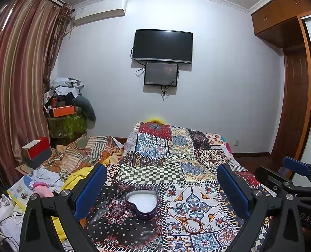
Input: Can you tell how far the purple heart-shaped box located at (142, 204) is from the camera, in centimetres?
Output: 33.3 cm
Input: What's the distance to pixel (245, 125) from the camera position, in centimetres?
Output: 166.1 cm
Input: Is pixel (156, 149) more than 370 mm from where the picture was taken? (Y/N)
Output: Y
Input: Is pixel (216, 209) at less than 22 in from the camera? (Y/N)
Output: Y
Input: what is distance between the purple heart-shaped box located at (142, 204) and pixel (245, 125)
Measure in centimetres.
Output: 194.3 cm
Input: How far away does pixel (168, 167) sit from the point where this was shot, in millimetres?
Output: 571 mm
